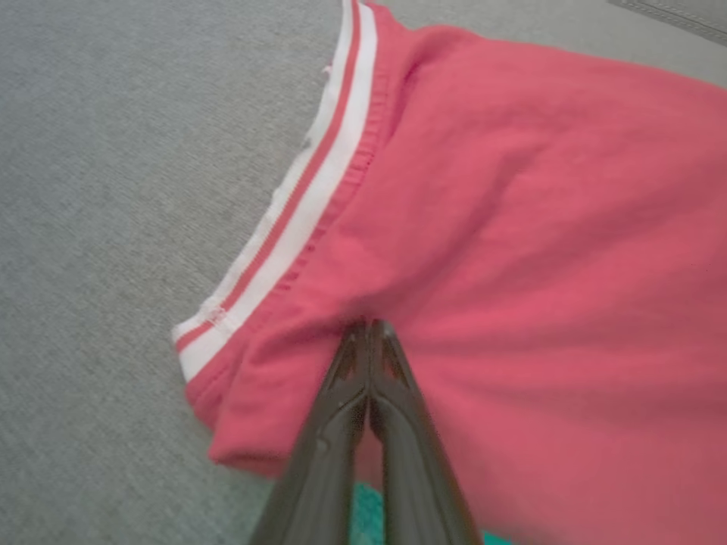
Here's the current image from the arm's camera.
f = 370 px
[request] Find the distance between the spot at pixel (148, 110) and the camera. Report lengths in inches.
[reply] About 6.7 in.
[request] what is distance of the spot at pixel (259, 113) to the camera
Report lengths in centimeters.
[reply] About 16.7 cm.
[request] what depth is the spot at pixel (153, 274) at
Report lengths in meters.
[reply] About 0.128 m.
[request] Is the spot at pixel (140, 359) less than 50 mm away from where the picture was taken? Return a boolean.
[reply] False
